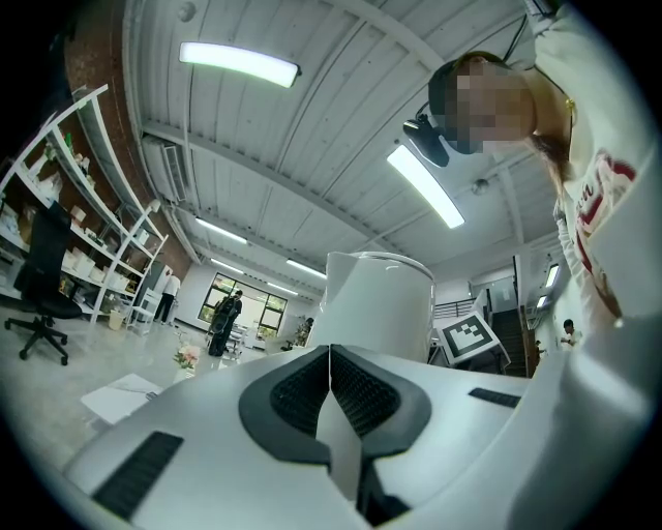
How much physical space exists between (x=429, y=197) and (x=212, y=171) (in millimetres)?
3262

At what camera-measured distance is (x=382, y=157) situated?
156.3cm

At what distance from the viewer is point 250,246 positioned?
13.560ft

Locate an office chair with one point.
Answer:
(48, 269)

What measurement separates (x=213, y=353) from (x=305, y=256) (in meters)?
3.26

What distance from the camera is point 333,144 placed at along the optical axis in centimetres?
154.1

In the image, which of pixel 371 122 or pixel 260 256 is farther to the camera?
pixel 260 256

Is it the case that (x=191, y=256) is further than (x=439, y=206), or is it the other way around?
(x=191, y=256)

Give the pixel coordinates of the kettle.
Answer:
(381, 304)

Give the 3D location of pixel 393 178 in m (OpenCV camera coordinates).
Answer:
(0.810, -1.114, 1.761)

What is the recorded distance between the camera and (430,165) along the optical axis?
146.6 centimetres

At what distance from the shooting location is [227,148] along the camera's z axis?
1.64m

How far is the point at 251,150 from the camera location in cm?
170.8

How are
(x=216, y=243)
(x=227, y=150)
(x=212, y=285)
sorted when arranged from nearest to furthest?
(x=227, y=150) → (x=216, y=243) → (x=212, y=285)

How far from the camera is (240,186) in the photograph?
231.5 cm

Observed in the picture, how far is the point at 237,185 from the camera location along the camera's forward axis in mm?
2300

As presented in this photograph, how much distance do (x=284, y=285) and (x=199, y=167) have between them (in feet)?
14.38

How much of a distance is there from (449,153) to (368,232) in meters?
1.64

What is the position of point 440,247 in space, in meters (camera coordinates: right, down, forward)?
(2.122, -0.330, 2.628)
